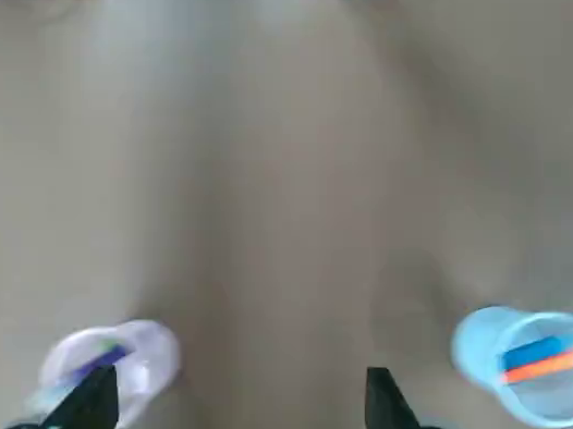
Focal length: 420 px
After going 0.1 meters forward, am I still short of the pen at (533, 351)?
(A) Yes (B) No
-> (A)
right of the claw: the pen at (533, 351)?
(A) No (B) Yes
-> (B)
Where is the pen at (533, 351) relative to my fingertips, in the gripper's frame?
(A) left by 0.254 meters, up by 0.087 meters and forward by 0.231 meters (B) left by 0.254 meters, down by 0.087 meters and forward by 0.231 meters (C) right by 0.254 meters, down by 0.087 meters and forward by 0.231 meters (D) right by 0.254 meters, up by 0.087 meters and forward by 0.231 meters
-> (C)
